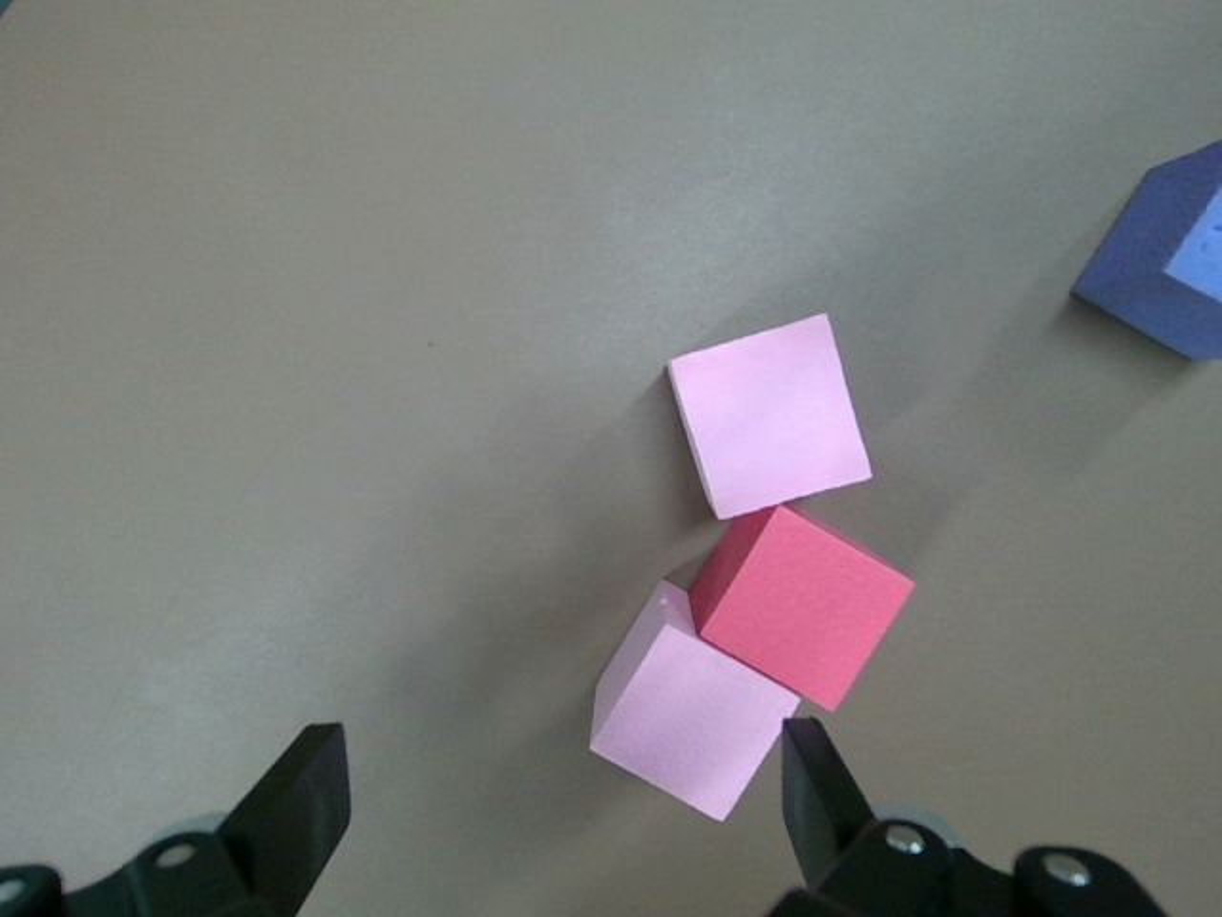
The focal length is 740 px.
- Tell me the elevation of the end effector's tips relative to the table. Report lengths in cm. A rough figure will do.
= 17
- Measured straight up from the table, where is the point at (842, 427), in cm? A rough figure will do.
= 6
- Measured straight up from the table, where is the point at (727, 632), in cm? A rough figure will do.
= 6
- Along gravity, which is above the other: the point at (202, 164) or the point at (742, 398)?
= point at (742, 398)
